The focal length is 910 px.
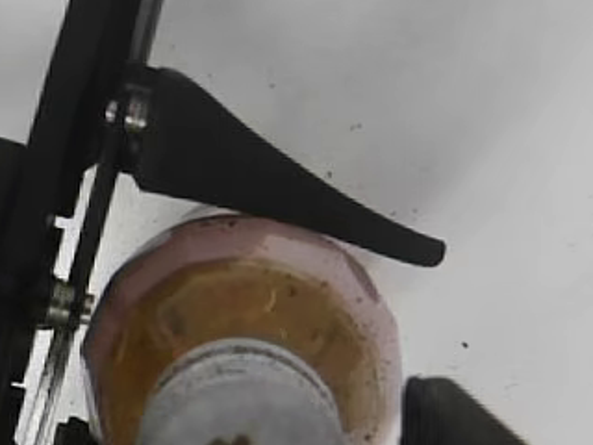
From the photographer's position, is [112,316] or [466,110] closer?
[112,316]

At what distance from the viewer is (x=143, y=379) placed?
0.158 metres

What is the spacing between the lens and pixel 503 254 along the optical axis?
1.120 ft

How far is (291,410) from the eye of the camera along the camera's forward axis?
4.90 inches

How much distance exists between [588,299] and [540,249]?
2.6 cm

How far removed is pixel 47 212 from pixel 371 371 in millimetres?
68

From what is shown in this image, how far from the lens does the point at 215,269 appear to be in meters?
0.167

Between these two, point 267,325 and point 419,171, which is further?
point 419,171

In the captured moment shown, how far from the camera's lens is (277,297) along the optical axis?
16.4 cm

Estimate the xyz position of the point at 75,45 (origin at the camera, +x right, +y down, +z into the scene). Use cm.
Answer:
(-4.4, -3.5, 17.9)

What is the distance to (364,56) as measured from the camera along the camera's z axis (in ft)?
1.087

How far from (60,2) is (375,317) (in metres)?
0.200

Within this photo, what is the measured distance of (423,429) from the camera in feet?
0.355

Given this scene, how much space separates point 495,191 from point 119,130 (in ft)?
0.633

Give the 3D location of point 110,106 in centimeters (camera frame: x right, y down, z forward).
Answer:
(-3.7, -2.3, 18.1)

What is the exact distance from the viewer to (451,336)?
0.343 metres

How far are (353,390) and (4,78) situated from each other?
0.211m

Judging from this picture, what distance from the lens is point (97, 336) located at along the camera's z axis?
6.70 inches

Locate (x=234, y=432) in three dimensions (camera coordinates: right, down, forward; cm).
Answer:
(-0.8, 2.9, 12.4)

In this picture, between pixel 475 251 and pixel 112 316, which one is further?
pixel 475 251

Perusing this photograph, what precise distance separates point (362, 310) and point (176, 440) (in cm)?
5.9
